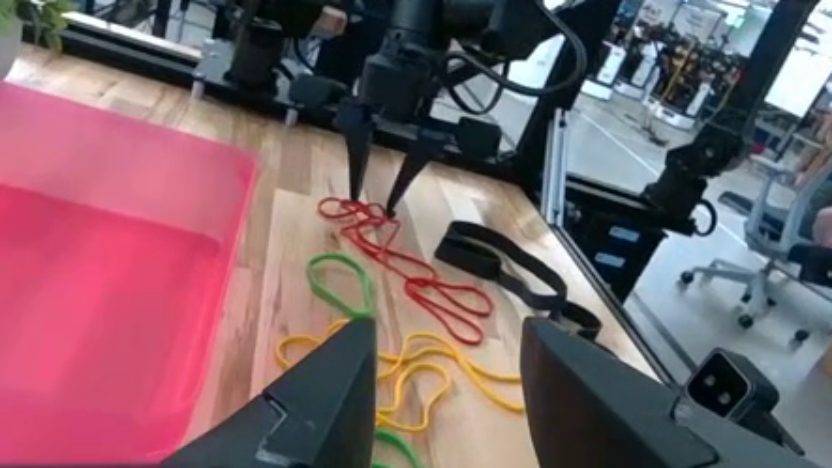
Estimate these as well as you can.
- left/right shift for the pink bin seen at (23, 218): 25.2 cm left
- fingertips to the pink bin along approach axis: 26.5 cm
